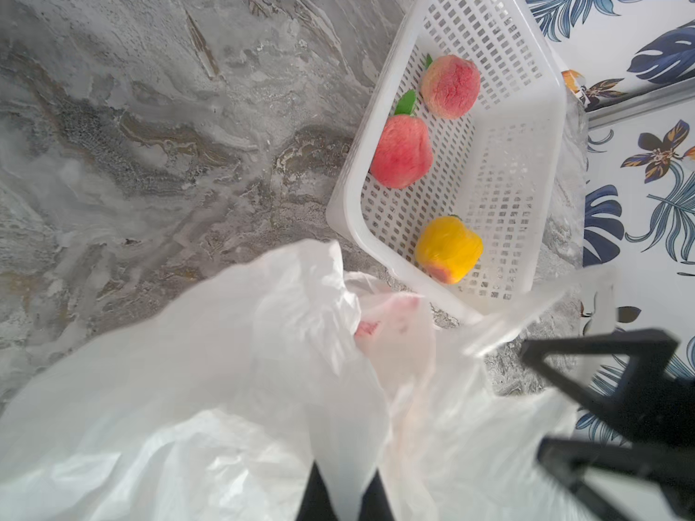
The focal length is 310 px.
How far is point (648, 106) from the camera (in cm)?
71.0
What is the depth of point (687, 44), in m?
0.588
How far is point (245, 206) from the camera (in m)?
0.282
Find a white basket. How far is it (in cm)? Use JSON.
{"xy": [489, 179], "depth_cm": 45.7}
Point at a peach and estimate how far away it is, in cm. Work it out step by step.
Pixel: (451, 80)
Endpoints: (422, 76), (477, 98)
Apparent size = sqrt((477 - 422)^2 + (98 - 76)^2) = 59 px
Actual size: about 7.1 cm
Depth = focal length * actual size / apparent size = 310 * 7.1 / 59 = 37.3 cm
